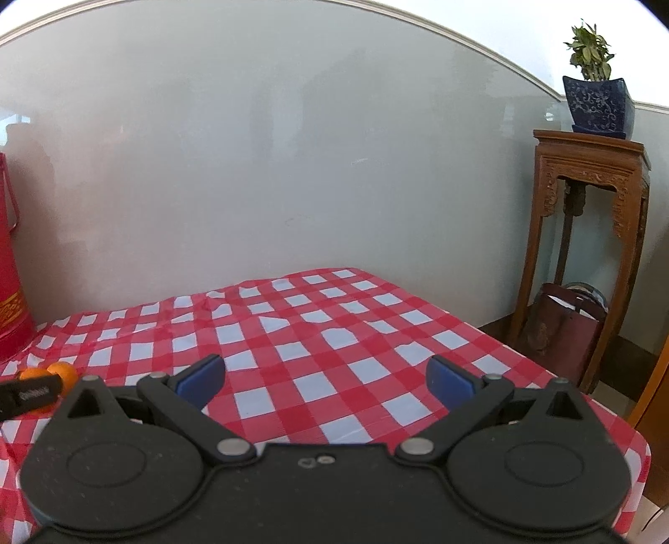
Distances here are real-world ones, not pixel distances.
What is the Euclidean distance between point 191,48 and point 586,352? Best guess: 103.7 cm.
Of point 586,352 and point 319,86, which is a longer way from the camera? My answer is point 586,352.
Pick the nearer of point 191,48 and point 397,489. Point 397,489 is nearer.
Distance from camera to point 383,80 minus distance to point 236,77: what is it? 9.8 cm farther.
